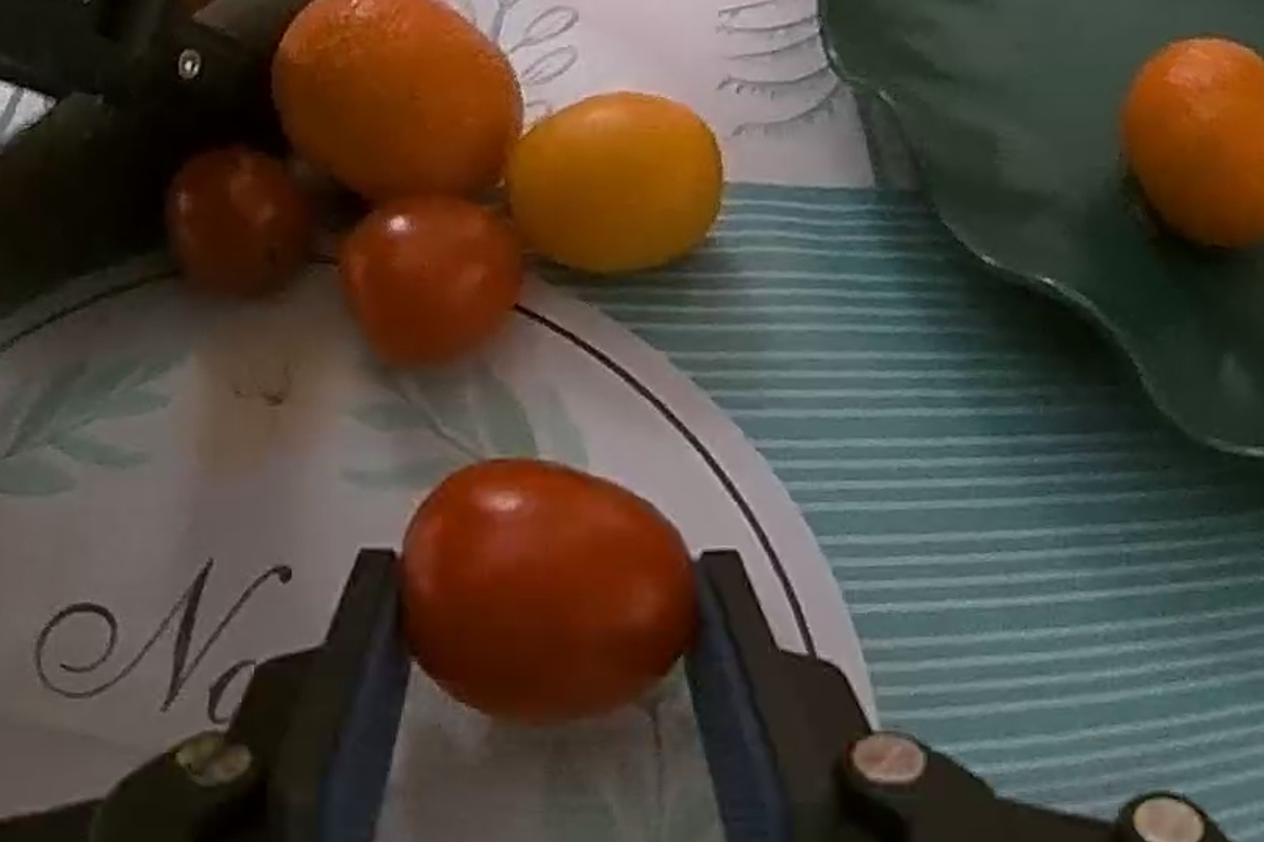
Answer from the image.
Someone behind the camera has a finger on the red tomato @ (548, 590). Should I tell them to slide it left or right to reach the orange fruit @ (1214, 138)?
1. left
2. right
2
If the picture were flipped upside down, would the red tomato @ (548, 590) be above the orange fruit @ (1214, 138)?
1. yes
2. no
1
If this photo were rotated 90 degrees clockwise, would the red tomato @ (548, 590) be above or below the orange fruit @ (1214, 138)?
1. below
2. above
2
